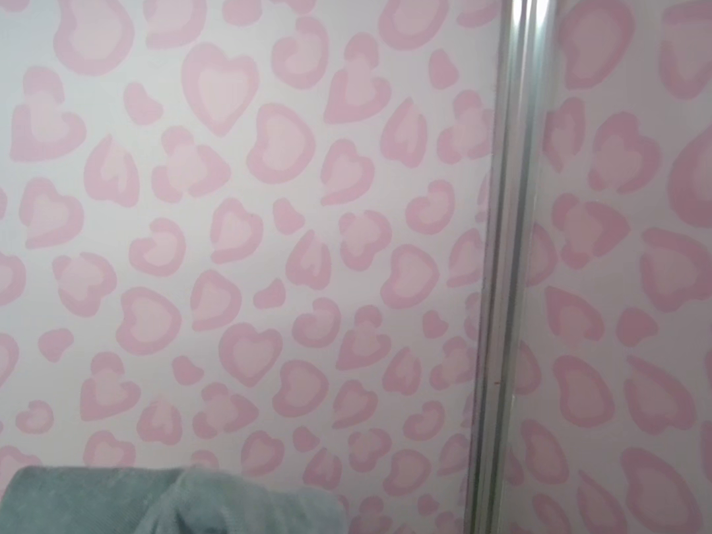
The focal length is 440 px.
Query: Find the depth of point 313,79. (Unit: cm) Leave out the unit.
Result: 44.6
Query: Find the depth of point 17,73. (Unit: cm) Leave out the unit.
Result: 34.5
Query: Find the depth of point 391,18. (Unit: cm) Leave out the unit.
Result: 45.9
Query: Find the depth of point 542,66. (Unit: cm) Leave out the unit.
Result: 48.8
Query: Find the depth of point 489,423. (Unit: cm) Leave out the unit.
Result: 61.1
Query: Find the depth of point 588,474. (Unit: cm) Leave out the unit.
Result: 52.1
